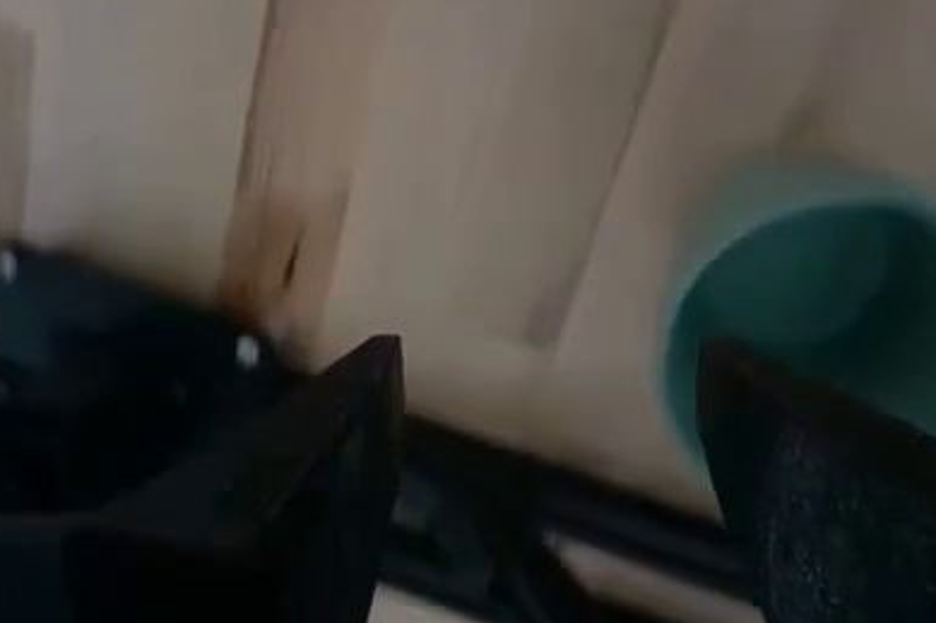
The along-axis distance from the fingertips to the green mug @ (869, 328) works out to 6.0 in.
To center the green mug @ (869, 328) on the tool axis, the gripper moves 4.9 in to the right and 2.7 in down.
